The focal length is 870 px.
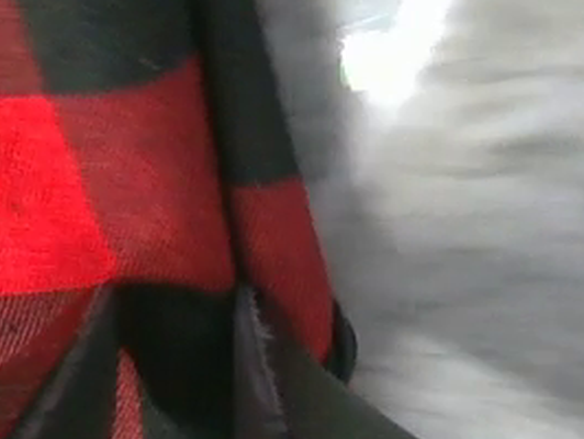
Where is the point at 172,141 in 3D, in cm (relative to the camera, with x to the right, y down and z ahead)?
(-1.8, -1.2, 12.9)

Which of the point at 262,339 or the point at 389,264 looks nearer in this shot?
the point at 262,339

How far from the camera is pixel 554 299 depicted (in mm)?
139

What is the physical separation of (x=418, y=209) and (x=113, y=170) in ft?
0.162

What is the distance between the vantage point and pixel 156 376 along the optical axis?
0.472ft

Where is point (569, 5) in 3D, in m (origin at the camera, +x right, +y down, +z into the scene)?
(0.037, -0.029, 0.119)

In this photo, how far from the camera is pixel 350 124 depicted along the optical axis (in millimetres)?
141

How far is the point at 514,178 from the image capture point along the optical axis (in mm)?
133

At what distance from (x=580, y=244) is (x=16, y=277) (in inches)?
3.56

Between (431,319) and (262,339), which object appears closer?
(262,339)

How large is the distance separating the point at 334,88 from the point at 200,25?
0.080 feet

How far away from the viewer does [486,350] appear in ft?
0.486

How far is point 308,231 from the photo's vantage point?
0.145 m

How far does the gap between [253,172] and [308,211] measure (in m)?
0.015

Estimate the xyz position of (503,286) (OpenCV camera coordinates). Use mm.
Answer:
(33, 11, 142)

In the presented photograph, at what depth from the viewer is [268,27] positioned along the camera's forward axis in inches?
5.52

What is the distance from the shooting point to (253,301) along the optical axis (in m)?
0.130

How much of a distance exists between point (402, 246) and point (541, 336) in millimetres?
26

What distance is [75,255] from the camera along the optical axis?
0.455 feet

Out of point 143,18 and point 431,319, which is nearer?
point 143,18
